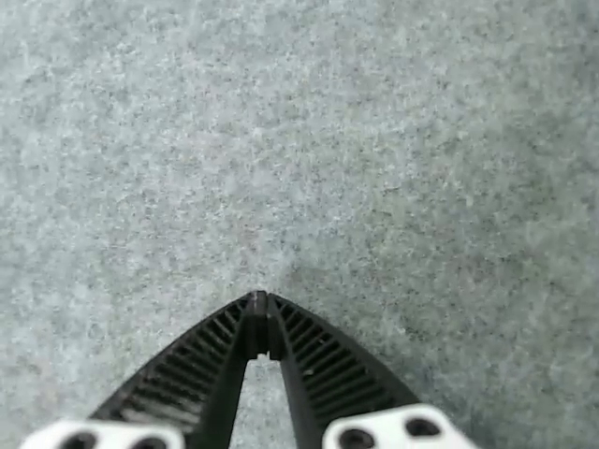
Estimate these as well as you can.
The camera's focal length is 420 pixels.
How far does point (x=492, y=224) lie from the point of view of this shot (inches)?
about 5.0 in
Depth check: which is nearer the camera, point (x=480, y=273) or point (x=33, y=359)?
point (x=480, y=273)
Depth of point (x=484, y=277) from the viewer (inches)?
about 4.9 in
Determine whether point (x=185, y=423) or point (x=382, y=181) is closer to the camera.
point (x=185, y=423)
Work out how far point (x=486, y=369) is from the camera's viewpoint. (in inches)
about 4.9 in
